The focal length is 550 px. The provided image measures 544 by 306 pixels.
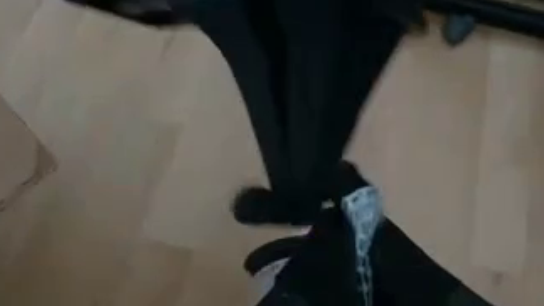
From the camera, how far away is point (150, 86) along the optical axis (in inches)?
19.23

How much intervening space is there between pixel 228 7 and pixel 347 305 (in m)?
0.118

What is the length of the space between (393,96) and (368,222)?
414mm

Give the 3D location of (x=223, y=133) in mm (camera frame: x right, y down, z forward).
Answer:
(-41, -17, 471)

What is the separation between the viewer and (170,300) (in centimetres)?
40.9

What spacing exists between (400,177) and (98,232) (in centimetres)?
24.8

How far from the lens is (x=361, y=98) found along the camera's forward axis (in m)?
0.165

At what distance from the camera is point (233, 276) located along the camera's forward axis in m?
0.418

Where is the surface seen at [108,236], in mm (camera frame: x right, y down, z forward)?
(-125, 64, 428)

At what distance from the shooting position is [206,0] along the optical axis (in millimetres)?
169

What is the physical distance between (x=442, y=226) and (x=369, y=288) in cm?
38.3

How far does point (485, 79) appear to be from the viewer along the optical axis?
511 mm

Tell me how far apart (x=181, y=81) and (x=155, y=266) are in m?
0.167

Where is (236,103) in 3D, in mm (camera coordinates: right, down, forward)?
(-31, -44, 486)

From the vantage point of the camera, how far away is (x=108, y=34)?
511 mm

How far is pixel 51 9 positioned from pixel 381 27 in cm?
44.2

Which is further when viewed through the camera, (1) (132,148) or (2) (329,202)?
(1) (132,148)

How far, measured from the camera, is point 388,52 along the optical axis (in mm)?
172

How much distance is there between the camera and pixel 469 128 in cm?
48.6

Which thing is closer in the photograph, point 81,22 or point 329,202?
point 329,202

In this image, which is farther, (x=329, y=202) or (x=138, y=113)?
(x=138, y=113)
